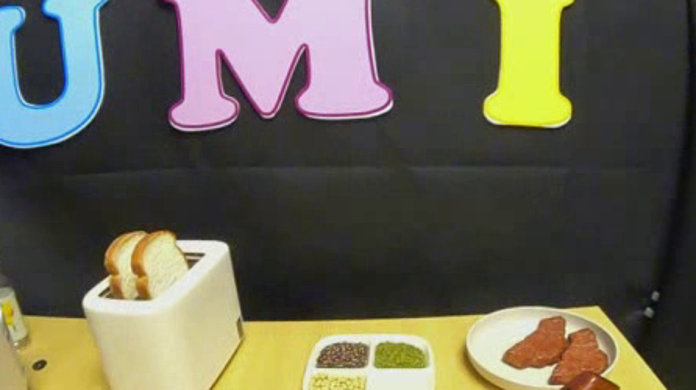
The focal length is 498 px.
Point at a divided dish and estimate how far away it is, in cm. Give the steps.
Position in the image: (370, 371)
Edge pixels: (303, 378), (434, 378)
Span in the image = 434 - 303 = 131 px
Physical span: about 16.1 cm
Depth = focal length * physical span / span in the image = 498 * 16.1 / 131 = 61.2 cm
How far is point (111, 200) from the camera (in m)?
0.794
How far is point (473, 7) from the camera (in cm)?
70.9
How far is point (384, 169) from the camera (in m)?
0.798
